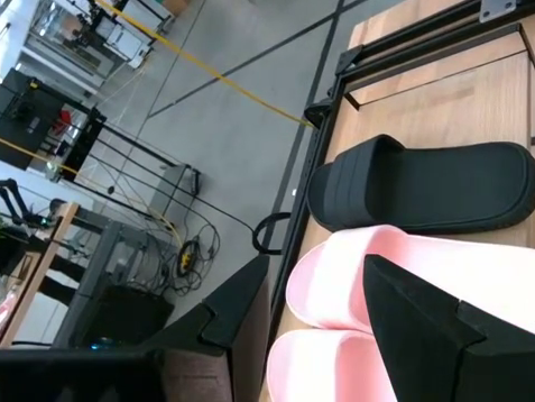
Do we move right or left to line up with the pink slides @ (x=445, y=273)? right
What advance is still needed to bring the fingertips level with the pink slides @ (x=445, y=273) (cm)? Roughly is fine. 15
